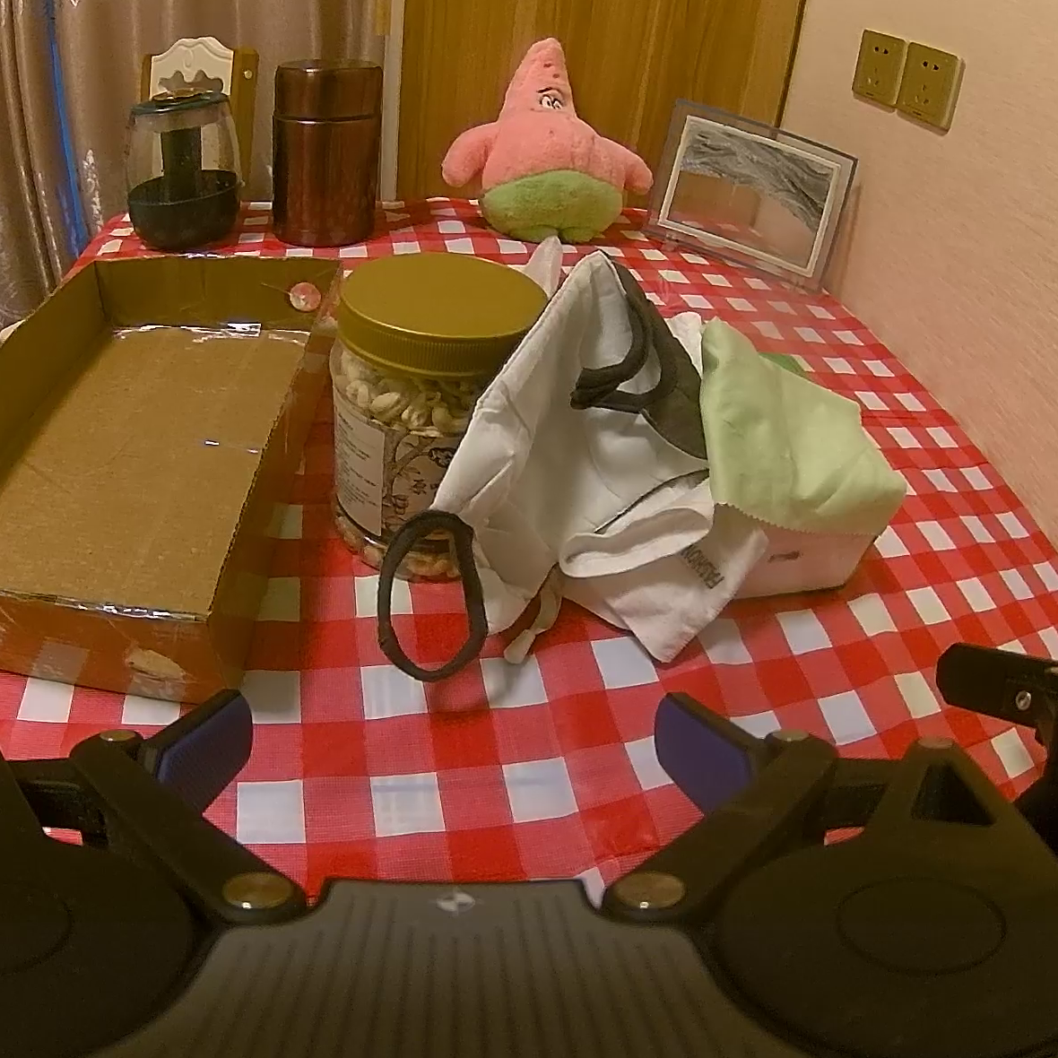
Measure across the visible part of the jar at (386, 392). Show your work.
Physical size ≈ 12.9 cm
Edges: (334, 484), (466, 254)
Apparent size = √((466 - 334)² + (484 - 254)²) = 265 px
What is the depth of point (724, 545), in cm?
28.1
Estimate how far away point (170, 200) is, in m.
0.576
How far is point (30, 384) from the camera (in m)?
0.386
